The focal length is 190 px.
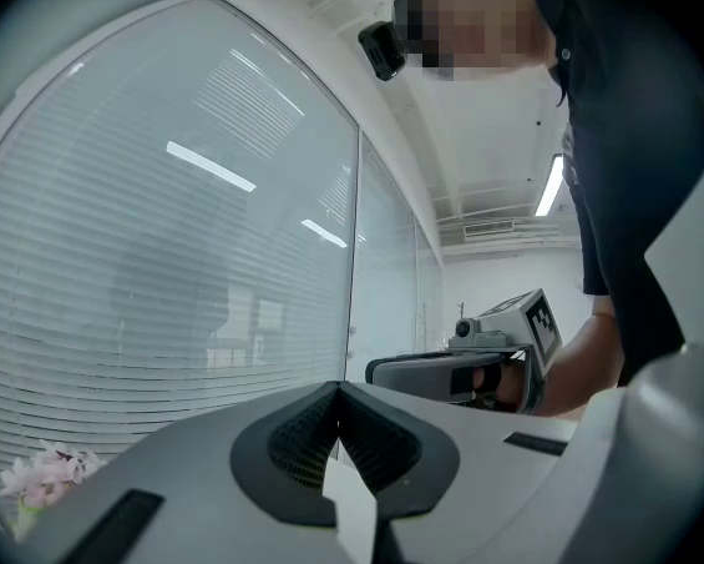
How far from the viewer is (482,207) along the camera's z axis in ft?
9.58

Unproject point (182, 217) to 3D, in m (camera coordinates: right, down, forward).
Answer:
(-0.347, -0.139, 0.294)

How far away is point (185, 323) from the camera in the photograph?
29.1 centimetres

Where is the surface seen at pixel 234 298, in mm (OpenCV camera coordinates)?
(-273, 38, 390)

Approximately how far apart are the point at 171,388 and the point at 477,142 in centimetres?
321.6

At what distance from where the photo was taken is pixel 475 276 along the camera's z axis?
330.5cm

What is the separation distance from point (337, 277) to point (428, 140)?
2.48 meters

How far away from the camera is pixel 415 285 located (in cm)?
167.5

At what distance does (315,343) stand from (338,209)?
1.771 feet

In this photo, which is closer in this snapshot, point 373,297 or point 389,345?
point 373,297

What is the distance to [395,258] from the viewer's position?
1275mm

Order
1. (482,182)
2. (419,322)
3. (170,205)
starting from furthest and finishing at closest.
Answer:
(482,182) > (419,322) > (170,205)

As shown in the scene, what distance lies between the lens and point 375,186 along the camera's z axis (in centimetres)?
111.7

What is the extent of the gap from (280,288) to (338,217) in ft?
1.33

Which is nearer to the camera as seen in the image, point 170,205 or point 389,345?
point 170,205

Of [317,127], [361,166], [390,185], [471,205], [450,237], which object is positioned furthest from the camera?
[450,237]

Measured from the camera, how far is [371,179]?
3.539 ft

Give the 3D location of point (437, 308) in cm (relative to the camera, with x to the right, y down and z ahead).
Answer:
(131.0, 39.8, 273.2)

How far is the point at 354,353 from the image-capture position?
758mm

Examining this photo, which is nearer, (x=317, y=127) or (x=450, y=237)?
(x=317, y=127)

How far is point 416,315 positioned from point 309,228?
1.35m

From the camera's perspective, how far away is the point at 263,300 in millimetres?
455

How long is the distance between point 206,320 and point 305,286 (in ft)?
1.01
